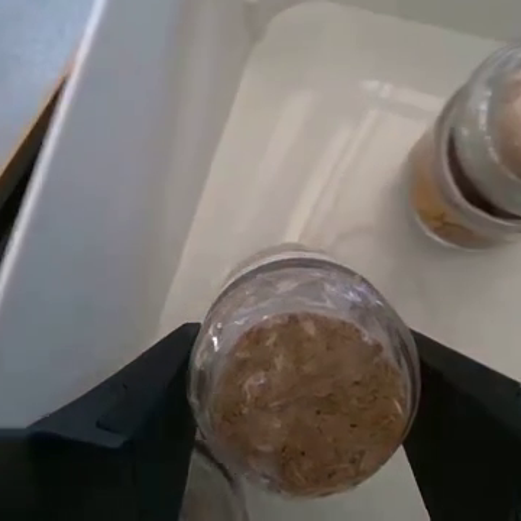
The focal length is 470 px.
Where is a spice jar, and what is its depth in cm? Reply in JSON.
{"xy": [303, 368], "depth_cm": 7.5}
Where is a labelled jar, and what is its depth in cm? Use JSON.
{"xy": [460, 219], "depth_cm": 11.5}
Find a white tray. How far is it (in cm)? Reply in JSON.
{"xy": [226, 149], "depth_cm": 14.8}
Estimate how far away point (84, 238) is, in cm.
8.8
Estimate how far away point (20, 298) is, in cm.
7.6
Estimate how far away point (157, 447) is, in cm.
6.9
